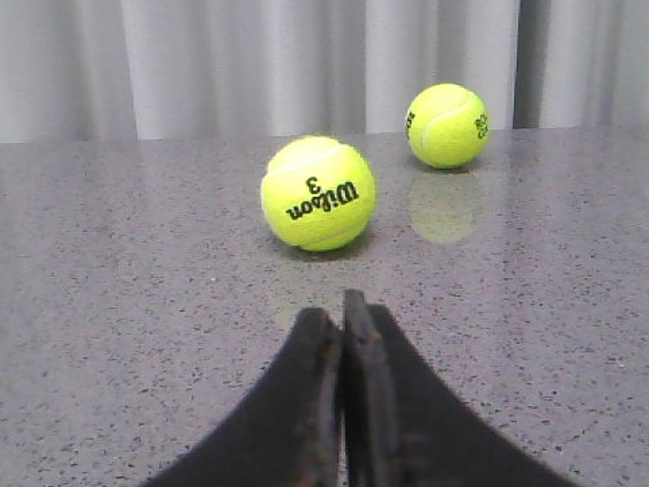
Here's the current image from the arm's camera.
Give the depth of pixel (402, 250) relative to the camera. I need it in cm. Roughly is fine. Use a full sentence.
From where the picture was taken, pixel (402, 250) is about 40 cm away.

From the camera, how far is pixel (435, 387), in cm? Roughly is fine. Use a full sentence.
The distance from the camera to pixel (435, 387) is 9 cm.

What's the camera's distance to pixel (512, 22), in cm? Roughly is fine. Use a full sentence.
In this image, the depth of pixel (512, 22) is roughly 62 cm.

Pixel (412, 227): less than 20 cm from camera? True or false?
false

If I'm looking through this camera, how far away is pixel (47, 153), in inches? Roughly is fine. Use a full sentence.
The z-distance from the camera to pixel (47, 153) is 25 in.

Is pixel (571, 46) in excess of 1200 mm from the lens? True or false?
false

